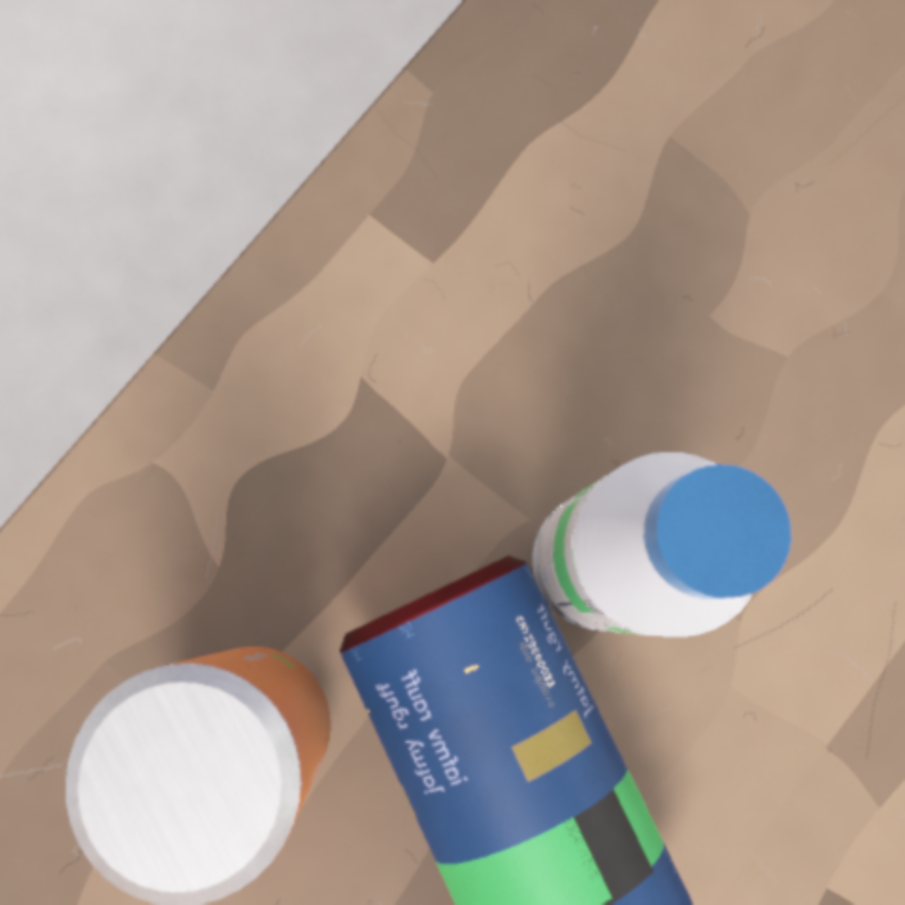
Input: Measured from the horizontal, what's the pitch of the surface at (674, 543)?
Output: around 0 degrees
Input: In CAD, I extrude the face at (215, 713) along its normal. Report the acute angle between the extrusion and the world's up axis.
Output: around 0 degrees
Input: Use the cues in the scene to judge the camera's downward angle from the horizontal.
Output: around 81 degrees
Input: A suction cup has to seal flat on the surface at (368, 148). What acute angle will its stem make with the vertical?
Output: around 0 degrees
